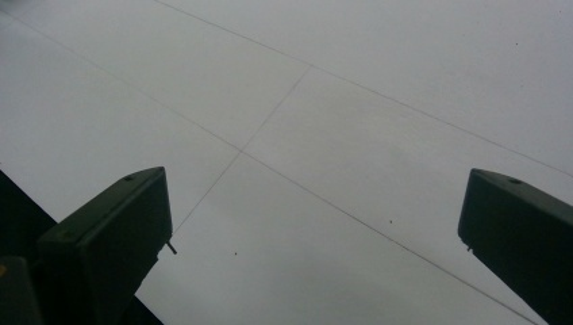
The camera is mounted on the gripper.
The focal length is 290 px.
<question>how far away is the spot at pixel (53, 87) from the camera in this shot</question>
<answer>26 centimeters</answer>
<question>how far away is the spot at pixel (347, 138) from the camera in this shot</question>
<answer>21 centimeters</answer>
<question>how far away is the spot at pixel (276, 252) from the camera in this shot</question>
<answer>18 centimeters</answer>
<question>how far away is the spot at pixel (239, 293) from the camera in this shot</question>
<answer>17 centimeters</answer>
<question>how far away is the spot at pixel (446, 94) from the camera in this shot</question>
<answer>21 centimeters</answer>
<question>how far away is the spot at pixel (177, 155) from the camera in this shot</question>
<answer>21 centimeters</answer>
